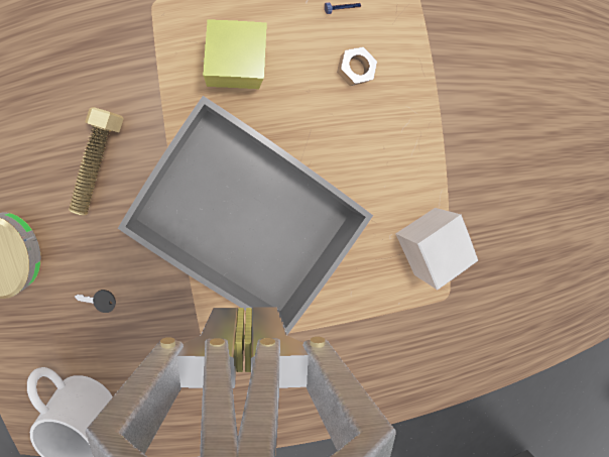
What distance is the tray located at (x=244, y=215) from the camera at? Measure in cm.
approximately 35.5 cm
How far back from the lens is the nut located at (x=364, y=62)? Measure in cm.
approximately 34.6 cm
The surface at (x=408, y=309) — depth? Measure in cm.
approximately 41.1 cm
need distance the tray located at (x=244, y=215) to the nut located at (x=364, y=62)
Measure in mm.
approximately 189 mm
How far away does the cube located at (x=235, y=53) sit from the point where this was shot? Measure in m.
approximately 0.284 m
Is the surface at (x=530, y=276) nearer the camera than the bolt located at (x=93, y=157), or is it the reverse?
the bolt located at (x=93, y=157)
